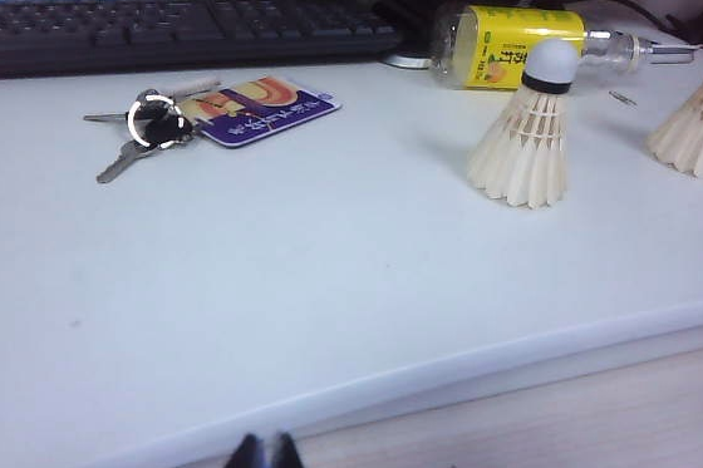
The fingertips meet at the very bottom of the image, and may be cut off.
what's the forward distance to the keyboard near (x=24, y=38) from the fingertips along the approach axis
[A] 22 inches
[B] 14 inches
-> [B]
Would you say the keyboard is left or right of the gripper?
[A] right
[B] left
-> [B]
